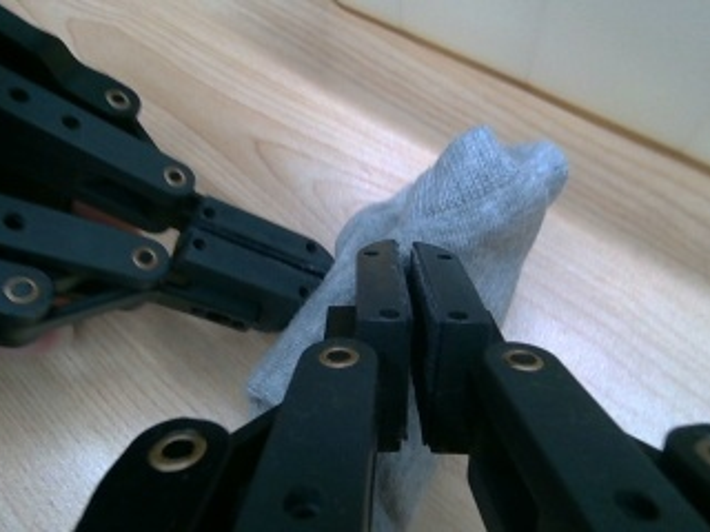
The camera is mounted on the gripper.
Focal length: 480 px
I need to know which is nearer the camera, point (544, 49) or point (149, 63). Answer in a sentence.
Point (544, 49) is nearer the lens.
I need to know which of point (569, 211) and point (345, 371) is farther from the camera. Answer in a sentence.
Point (569, 211) is more distant.
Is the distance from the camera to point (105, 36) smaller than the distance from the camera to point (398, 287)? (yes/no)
No.
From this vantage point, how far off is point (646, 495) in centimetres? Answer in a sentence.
It's 4.5 cm away.
